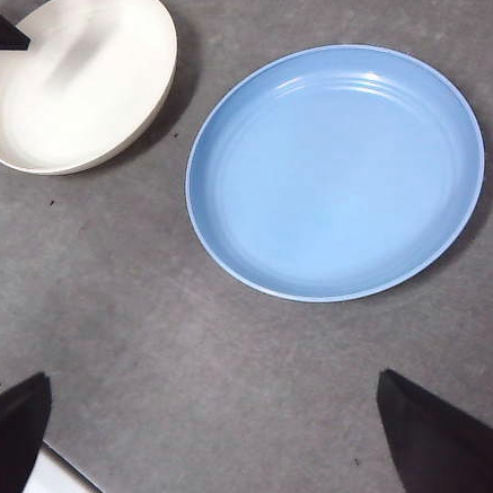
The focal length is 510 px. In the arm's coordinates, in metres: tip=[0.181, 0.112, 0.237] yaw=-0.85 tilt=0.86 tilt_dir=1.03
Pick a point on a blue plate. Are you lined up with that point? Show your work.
Blue plate: pixel (334, 177)
Spot straight below the gripper: (327, 458)
Offset right in the picture: about 0.022 m
Offset up in the picture: about 0.188 m
Picture right, in the arm's axes = (cos(yaw), sin(yaw)) = (cos(-0.85), sin(-0.85)) = (0.660, -0.751)
Picture up, in the arm's axes = (-sin(yaw), cos(yaw)) = (0.751, 0.660)
Move = offset right * picture right + offset up * picture up = 0.022 * (0.660, -0.751) + 0.188 * (0.751, 0.660) = (0.156, 0.108) m
Target = tip + move = (0.181, 0.112) + (0.156, 0.108) = (0.337, 0.220) m
Distance to move = sqrt(0.156^2 + 0.108^2) = 0.190 m
Lined up (within 0.02 m)? 0.190 >= 0.02, so no
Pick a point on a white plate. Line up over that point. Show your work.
White plate: pixel (61, 104)
Spot straight below the gripper: (327, 458)
Offset right in the picture: about -0.213 m
Offset up in the picture: about 0.306 m
Picture right, in the arm's axes = (cos(yaw), sin(yaw)) = (cos(-0.85), sin(-0.85)) = (0.660, -0.751)
Picture up, in the arm's axes = (-sin(yaw), cos(yaw)) = (0.751, 0.660)
Move = offset right * picture right + offset up * picture up = -0.213 * (0.660, -0.751) + 0.306 * (0.751, 0.660) = (0.089, 0.362) m
Target = tip + move = (0.181, 0.112) + (0.089, 0.362) = (0.270, 0.474) m
Distance to move = sqrt(0.089^2 + 0.362^2) = 0.373 m
Lined up to begin with (within 0.02 m)? 0.373 >= 0.02, so no
